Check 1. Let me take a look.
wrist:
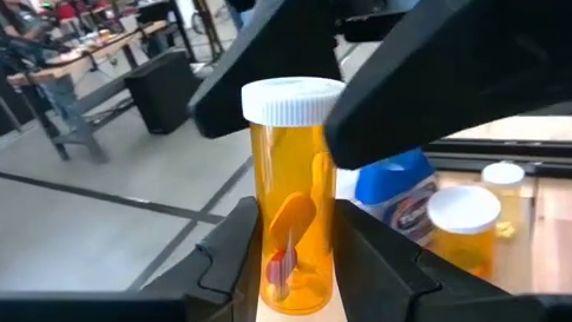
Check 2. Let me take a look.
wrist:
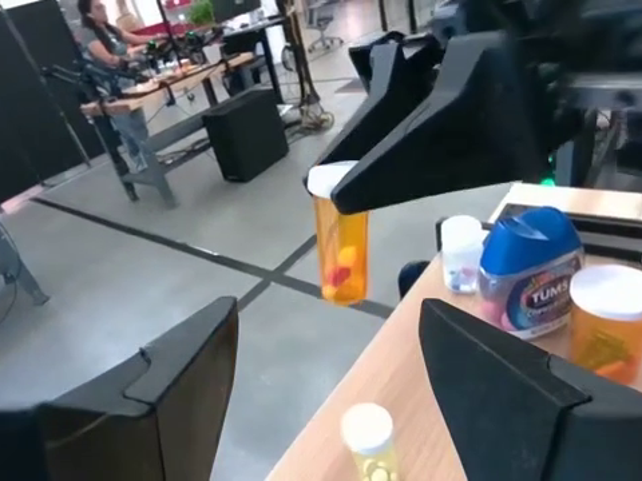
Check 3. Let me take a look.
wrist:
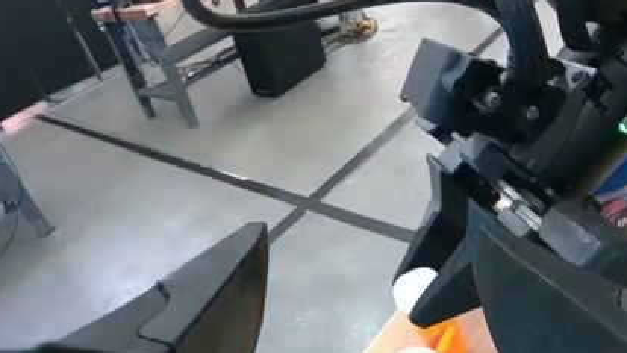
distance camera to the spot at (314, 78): 349 centimeters
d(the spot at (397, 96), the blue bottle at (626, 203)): 268 centimeters
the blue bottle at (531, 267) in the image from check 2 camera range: 29 centimeters
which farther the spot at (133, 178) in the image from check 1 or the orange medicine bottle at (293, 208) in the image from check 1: the spot at (133, 178) in the image from check 1
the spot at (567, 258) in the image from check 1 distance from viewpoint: 46 centimeters
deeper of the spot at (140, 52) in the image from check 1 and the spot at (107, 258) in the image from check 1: the spot at (140, 52) in the image from check 1
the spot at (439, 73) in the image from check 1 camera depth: 8 centimeters
